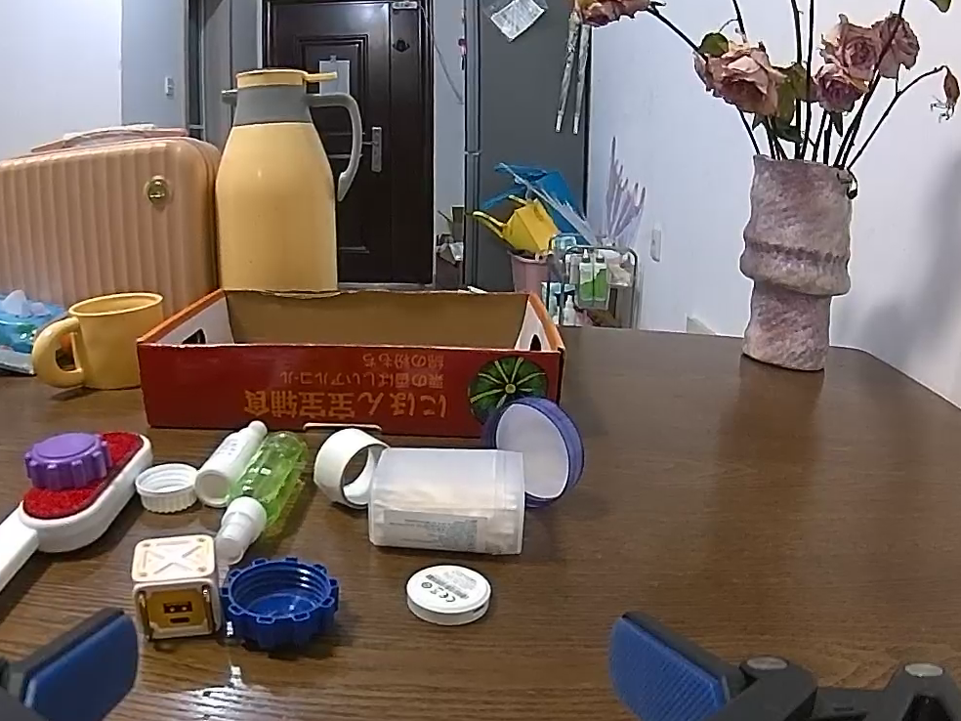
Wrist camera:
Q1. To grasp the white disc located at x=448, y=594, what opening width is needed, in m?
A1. ~0.041 m

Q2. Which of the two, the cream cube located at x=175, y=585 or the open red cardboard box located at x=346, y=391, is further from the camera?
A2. The open red cardboard box

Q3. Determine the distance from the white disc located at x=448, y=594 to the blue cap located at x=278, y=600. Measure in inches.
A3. ~3.2 in

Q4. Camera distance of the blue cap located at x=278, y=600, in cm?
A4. ~34.2 cm

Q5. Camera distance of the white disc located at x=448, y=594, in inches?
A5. ~13.6 in

